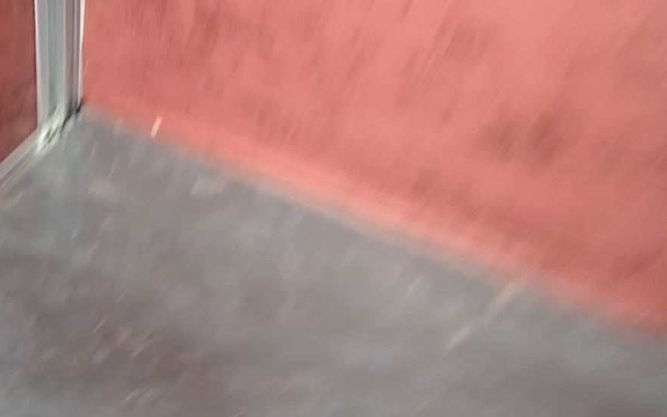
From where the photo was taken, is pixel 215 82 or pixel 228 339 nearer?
pixel 228 339

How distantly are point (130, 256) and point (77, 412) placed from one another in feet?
0.399

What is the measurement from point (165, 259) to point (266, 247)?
8.9 cm

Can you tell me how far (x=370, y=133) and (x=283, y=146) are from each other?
0.086 metres

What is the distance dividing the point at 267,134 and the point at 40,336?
10.95 inches

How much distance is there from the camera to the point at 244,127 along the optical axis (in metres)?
0.510

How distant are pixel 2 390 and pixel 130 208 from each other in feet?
0.563

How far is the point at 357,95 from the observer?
1.563 feet

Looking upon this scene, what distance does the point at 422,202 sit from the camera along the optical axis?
0.536 metres

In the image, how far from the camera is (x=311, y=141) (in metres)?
0.510

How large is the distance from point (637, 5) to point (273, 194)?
0.306 m

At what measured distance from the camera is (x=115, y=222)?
15.76 inches

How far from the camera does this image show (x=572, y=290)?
548 mm

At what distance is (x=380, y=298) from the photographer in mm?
450

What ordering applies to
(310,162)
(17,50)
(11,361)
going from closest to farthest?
(11,361) → (17,50) → (310,162)

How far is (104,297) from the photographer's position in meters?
0.352

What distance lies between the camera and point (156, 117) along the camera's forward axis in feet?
1.670

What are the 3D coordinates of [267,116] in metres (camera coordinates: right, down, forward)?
(-0.068, -0.086, 0.500)

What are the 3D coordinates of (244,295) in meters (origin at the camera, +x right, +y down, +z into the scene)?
(-0.072, 0.063, 0.400)

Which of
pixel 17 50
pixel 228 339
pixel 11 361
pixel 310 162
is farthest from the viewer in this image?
pixel 310 162

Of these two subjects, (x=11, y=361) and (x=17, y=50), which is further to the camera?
(x=17, y=50)

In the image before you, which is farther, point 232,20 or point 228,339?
point 232,20

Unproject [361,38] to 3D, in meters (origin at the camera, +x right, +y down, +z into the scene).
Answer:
(0.020, -0.137, 0.444)
